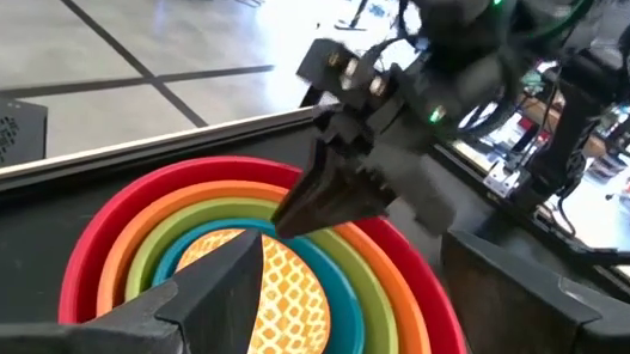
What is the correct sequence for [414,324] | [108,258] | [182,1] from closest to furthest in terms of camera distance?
[108,258], [414,324], [182,1]

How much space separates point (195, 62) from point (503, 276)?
274.9 cm

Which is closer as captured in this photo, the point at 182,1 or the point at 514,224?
the point at 514,224

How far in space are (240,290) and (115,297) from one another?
171 mm

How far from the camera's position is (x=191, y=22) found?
3.083 m

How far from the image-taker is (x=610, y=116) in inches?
19.20

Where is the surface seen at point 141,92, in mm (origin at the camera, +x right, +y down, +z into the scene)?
(-916, -445, 2046)

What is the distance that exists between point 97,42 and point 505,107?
2.538 metres

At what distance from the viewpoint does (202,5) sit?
11.346 feet

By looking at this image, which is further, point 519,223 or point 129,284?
point 519,223

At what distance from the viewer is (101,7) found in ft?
8.531

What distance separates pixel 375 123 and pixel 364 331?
0.154 metres

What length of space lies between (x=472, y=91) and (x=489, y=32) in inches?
1.35

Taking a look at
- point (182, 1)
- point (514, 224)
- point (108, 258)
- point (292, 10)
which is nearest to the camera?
point (108, 258)

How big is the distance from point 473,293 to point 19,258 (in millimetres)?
347

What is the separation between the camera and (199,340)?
0.209ft

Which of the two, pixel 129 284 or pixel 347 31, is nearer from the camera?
pixel 129 284

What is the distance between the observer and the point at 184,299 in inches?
2.59

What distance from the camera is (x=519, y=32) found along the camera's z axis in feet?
0.762

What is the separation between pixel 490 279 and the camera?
80mm

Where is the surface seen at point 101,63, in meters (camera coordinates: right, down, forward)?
(-1.156, -0.610, 2.087)

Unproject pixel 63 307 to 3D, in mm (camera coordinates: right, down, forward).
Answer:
(-119, 62, 182)

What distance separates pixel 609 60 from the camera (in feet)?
1.429
